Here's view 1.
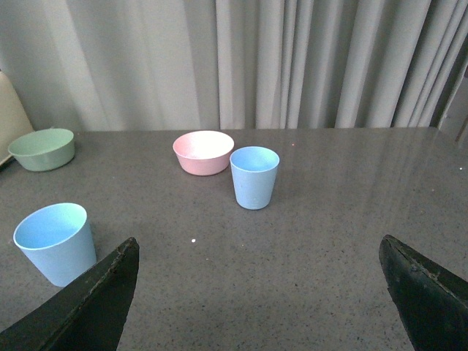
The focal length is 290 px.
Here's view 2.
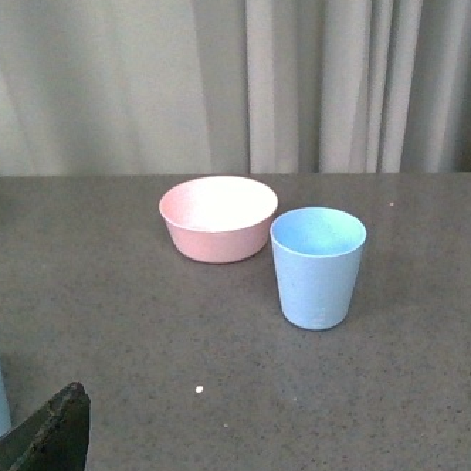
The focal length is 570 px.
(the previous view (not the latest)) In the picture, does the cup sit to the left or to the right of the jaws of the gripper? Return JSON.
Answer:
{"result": "left"}
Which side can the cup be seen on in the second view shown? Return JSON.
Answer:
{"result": "right"}
